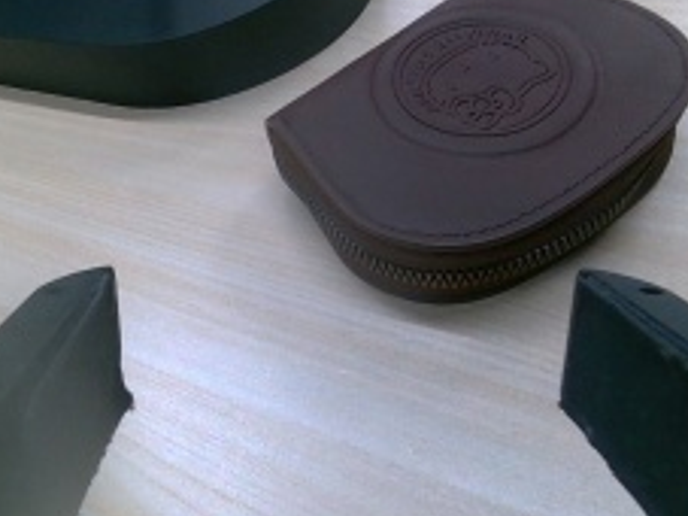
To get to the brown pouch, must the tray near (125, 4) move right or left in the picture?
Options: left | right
right
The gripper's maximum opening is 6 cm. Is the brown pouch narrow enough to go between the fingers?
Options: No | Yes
No
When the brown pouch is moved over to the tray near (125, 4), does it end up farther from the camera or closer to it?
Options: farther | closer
farther
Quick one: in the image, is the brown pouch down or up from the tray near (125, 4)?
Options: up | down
down
